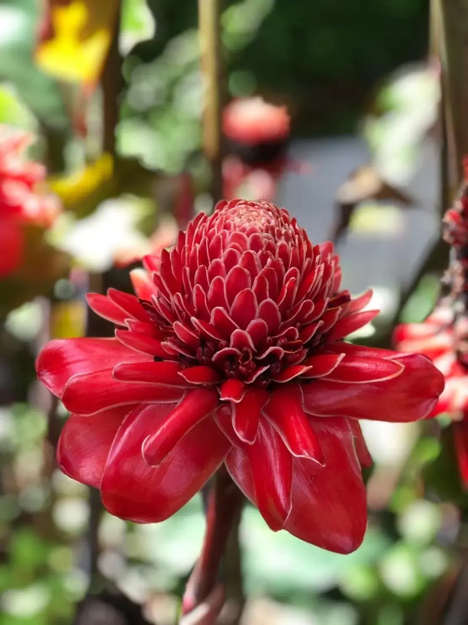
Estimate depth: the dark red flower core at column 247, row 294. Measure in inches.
12.3
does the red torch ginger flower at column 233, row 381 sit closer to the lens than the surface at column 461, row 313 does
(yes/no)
Yes.
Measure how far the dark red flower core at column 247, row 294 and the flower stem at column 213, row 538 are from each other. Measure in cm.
10.0
